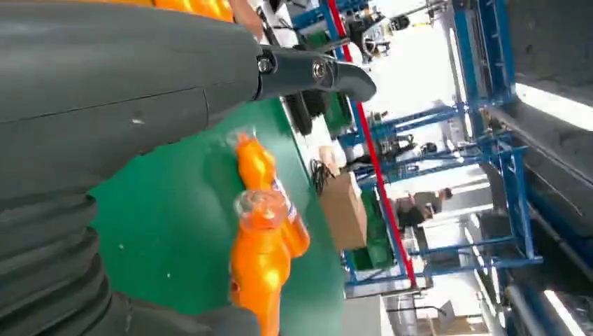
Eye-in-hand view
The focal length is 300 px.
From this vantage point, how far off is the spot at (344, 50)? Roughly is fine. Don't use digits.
eight feet
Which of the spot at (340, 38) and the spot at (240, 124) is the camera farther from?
the spot at (340, 38)
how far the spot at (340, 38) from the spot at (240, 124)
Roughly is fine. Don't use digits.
six feet
